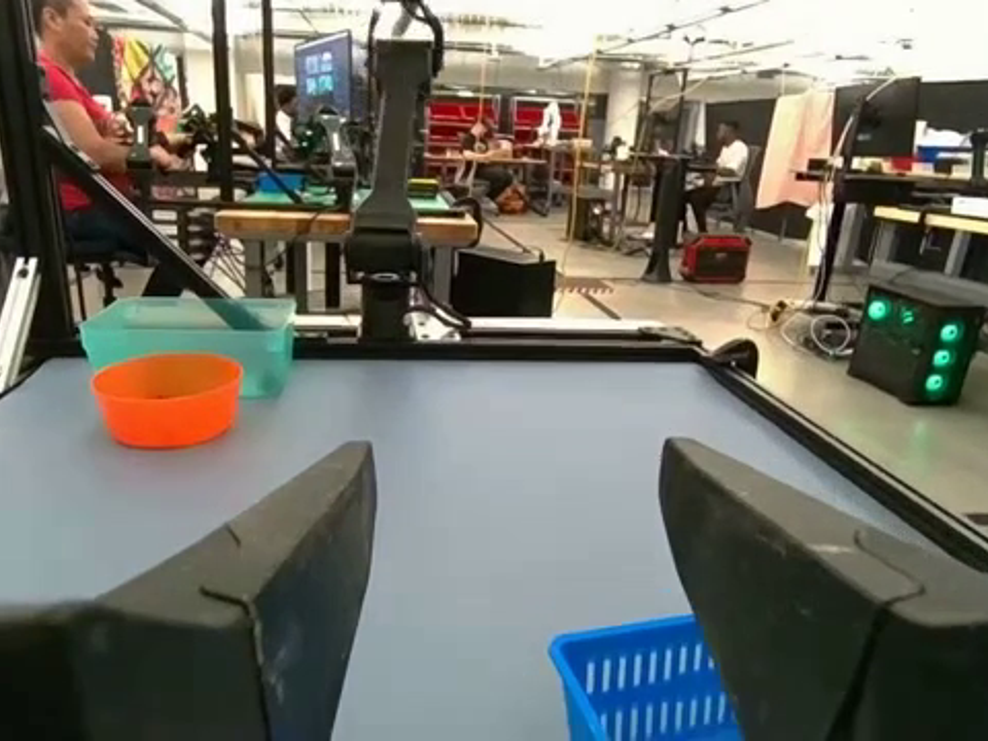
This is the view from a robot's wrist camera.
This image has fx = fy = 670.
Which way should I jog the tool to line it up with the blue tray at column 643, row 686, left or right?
right
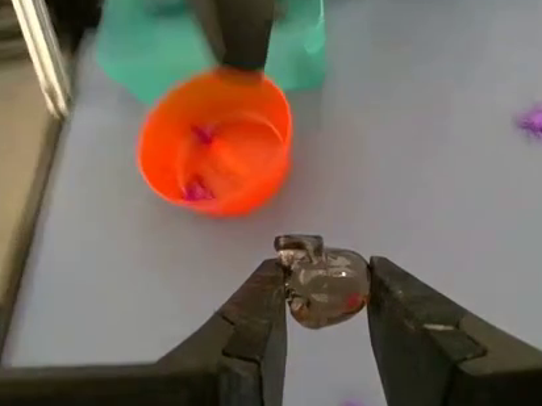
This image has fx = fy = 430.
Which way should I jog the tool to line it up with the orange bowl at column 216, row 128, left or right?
left
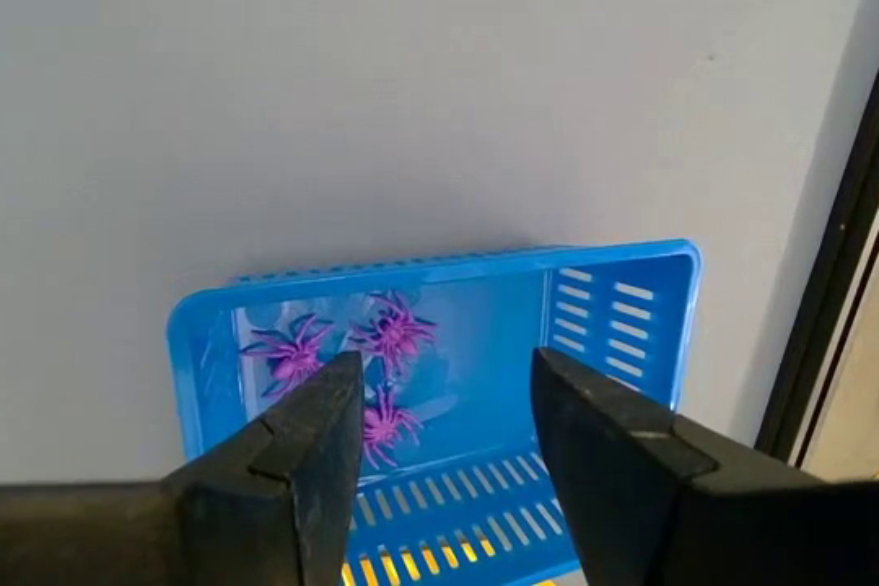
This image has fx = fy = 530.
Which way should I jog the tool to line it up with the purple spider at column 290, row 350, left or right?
left
